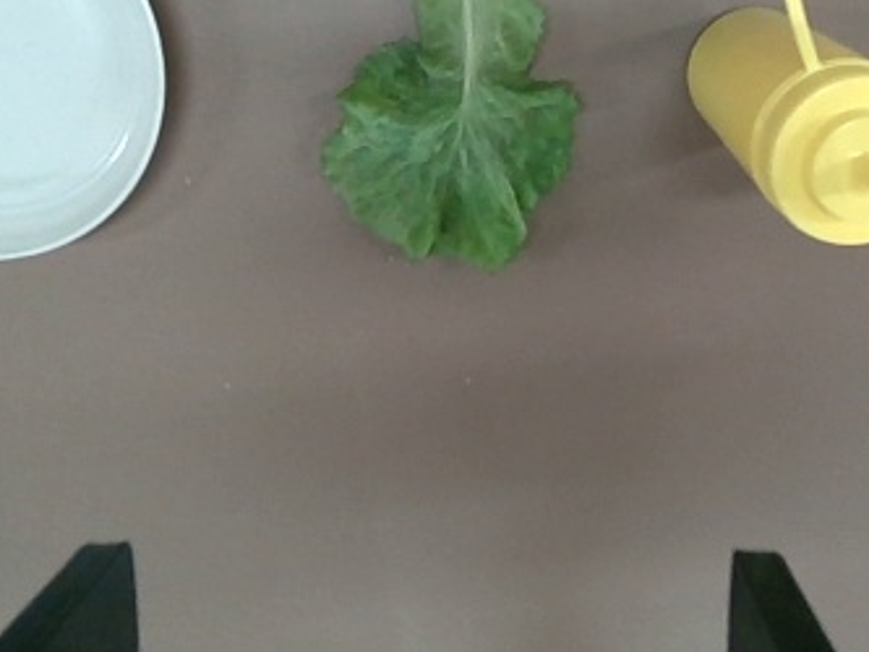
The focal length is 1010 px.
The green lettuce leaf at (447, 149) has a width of 11.0 cm.
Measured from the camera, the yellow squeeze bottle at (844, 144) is 33.7 cm away.
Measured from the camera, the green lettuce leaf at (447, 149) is 49.5 cm away.
